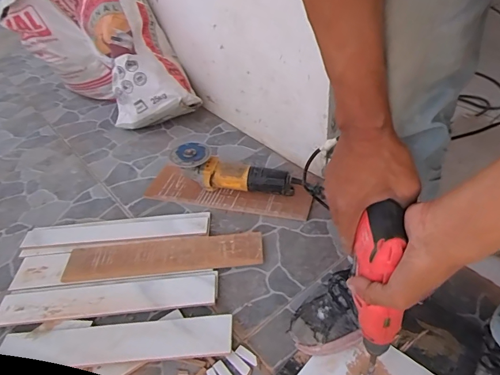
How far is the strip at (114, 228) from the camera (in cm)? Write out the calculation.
Edges: (24, 238), (209, 221)
Actual size ~ 40.7 cm
Size in pixels = sqrt((209 - 24)**2 + (238 - 221)**2) = 186 px
Focal length ~ 390 px
Depth = focal length * actual size / size in pixels = 390 * 40.7 / 186 = 85.3 cm
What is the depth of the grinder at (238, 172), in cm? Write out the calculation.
Edges: (170, 155), (292, 195)
Actual size ~ 29.6 cm
Size in pixels = sqrt((292 - 170)**2 + (195 - 155)**2) = 128 px
Depth = focal length * actual size / size in pixels = 390 * 29.6 / 128 = 90.2 cm
